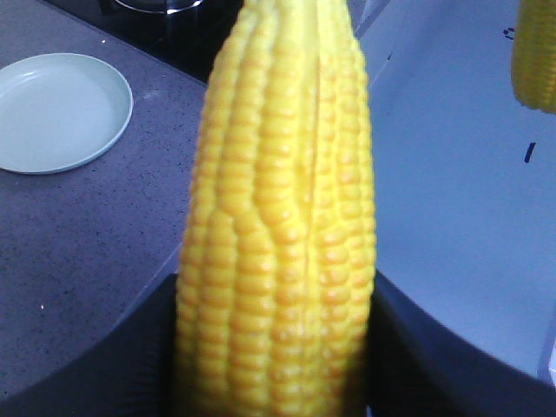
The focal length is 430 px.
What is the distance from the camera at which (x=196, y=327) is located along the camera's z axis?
0.289 ft

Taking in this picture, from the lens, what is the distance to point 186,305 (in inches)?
3.57

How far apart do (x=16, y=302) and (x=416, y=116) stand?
1.337m

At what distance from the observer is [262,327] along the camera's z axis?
8.3 centimetres

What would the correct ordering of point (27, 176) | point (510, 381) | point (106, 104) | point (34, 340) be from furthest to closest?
point (106, 104), point (27, 176), point (34, 340), point (510, 381)

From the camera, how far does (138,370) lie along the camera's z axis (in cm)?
7.3

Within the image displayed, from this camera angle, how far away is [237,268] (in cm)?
8.5

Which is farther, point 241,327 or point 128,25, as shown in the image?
point 128,25

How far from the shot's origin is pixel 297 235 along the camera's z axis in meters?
0.085

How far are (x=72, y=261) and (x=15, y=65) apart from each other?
0.298 m

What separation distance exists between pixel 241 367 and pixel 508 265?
1.322 meters

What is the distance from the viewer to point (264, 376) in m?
0.084

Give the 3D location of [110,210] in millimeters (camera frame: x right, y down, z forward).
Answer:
(-175, 24, 490)

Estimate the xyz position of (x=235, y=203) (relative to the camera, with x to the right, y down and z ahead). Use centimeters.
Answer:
(-0.6, 0.3, 8.7)

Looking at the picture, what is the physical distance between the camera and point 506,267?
1.200 m

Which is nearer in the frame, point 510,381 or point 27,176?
point 510,381

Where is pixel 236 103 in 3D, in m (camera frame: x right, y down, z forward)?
(-0.006, -0.018, 0.089)

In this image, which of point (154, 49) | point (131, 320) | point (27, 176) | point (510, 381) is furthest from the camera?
point (154, 49)

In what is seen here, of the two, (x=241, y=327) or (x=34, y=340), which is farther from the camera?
(x=34, y=340)

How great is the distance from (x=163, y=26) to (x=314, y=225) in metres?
0.660

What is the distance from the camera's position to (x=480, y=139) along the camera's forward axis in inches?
53.90

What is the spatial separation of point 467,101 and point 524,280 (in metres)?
0.610

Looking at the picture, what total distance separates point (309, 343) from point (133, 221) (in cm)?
42.8
